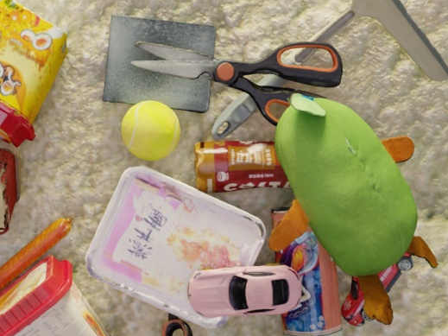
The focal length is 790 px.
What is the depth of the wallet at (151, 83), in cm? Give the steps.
Edges: (105, 69), (211, 81)
Actual size ≈ 12.0 cm
Apparent size = √((211 - 105)² + (81 - 69)²) = 107 px
Distance from the camera = focal length × actual size / apparent size = 790 × 12.0 / 107 = 88.6 cm
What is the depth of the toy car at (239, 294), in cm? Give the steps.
Edges: (187, 294), (303, 288)
Actual size ≈ 12.4 cm
Apparent size = √((303 - 187)² + (294 - 288)²) = 116 px
Distance from the camera = focal length × actual size / apparent size = 790 × 12.4 / 116 = 84.4 cm
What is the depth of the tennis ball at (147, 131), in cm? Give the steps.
Edges: (150, 100), (150, 161)
Actual size ≈ 6.7 cm
Apparent size = 161 - 100 = 61 px
Distance from the camera = focal length × actual size / apparent size = 790 × 6.7 / 61 = 86.8 cm
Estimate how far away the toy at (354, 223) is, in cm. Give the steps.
Edges: (293, 94), (389, 323)
Actual size ≈ 25.6 cm
Apparent size = √((389 - 293)² + (323 - 94)²) = 248 px
Distance from the camera = focal length × actual size / apparent size = 790 × 25.6 / 248 = 81.5 cm
